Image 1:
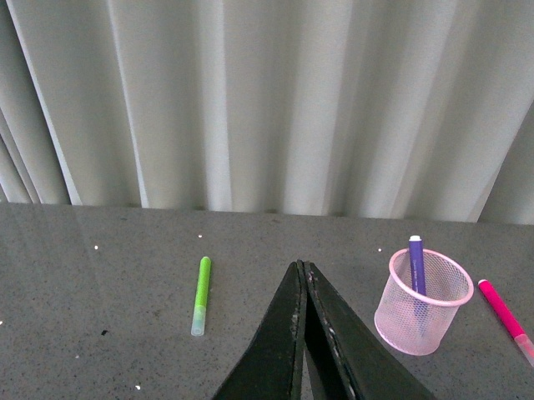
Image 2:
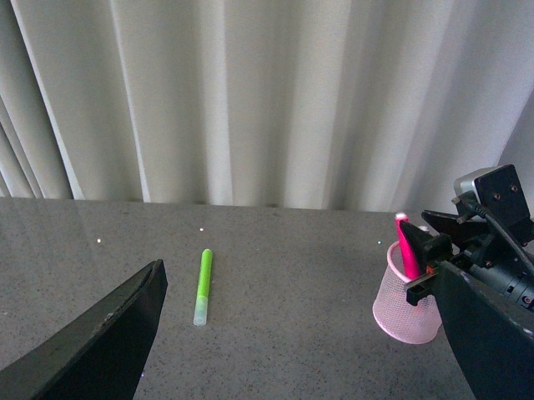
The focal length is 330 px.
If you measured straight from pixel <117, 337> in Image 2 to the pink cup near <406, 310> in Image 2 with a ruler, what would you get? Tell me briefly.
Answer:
Estimated: 37.4 cm.
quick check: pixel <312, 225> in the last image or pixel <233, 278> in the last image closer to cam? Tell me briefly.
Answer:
Pixel <233, 278> in the last image is in front.
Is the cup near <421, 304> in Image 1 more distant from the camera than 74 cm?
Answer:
nope
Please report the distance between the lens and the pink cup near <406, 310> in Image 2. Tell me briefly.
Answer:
About 38.0 cm.
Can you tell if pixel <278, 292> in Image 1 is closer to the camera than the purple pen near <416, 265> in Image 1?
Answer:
yep
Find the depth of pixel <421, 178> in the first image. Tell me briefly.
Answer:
64.3 cm or so.
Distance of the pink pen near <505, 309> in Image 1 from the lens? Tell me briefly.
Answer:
About 44.5 cm.
